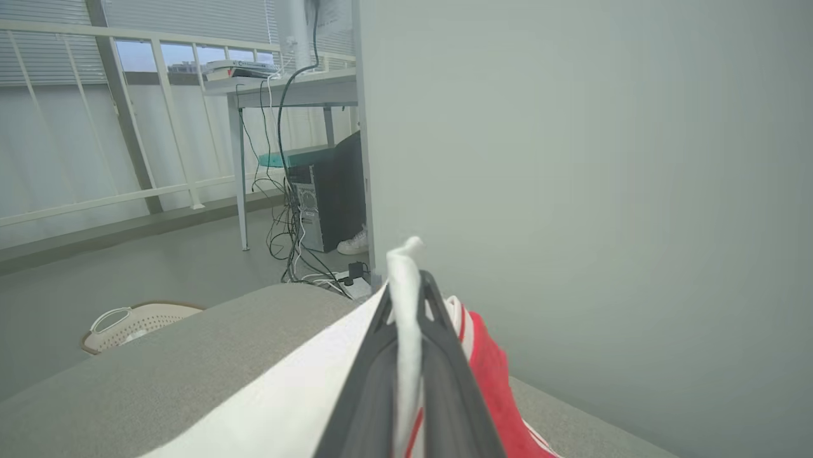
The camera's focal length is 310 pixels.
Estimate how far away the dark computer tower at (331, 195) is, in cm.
130.6
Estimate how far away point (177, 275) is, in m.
1.356
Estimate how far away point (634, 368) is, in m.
0.495
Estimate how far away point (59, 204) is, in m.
1.305
